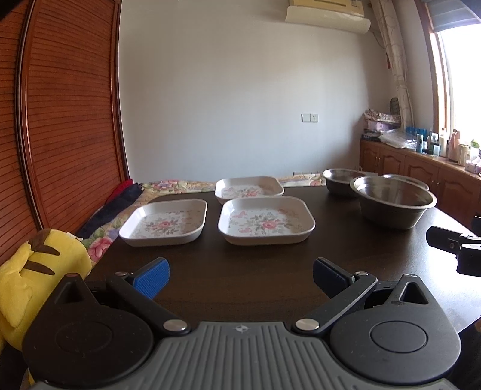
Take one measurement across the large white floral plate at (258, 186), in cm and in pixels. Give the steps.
Actual span ≈ 15.3 cm
Edge pixels: (214, 192), (279, 183)
Apparent span = √((279 − 214)² + (192 − 183)²) = 66 px
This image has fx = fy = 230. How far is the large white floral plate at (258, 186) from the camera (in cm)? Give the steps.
Depth = focal length × actual span / apparent span = 230 × 15.3 / 66 = 53.3 cm
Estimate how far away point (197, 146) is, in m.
2.10
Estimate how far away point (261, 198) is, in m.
0.43
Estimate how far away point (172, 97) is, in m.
1.91
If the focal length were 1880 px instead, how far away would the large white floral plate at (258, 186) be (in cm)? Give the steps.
Depth = focal length × actual span / apparent span = 1880 × 15.3 / 66 = 435.8 cm
